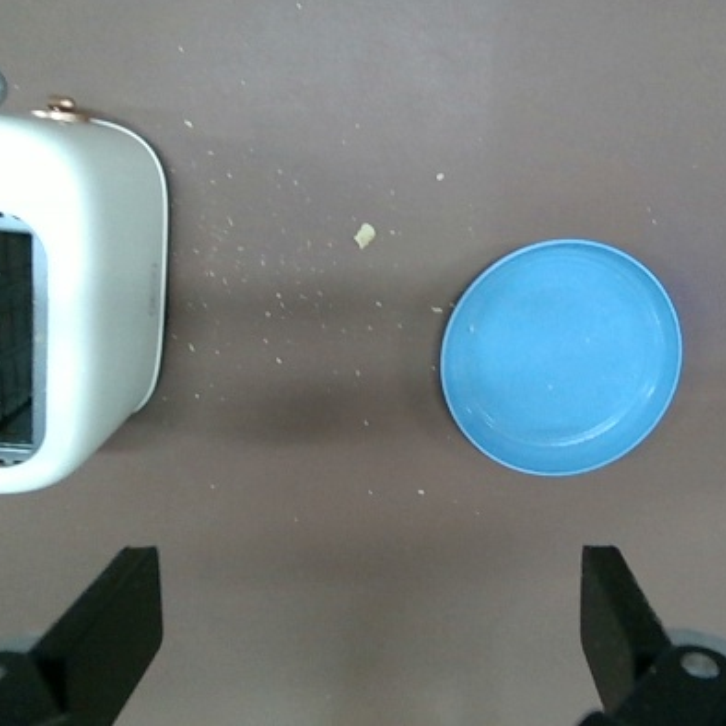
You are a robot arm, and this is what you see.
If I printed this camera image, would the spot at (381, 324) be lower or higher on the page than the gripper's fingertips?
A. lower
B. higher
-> B. higher
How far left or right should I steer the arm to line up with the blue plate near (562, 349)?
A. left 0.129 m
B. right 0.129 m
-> B. right 0.129 m
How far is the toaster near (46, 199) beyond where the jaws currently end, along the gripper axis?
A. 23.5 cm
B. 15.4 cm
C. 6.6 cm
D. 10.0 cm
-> A. 23.5 cm
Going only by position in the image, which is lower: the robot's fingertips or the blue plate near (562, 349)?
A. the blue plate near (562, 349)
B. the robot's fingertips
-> B. the robot's fingertips
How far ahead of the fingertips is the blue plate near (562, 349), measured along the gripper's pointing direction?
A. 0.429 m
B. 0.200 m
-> A. 0.429 m
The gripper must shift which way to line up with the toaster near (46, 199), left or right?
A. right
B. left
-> B. left
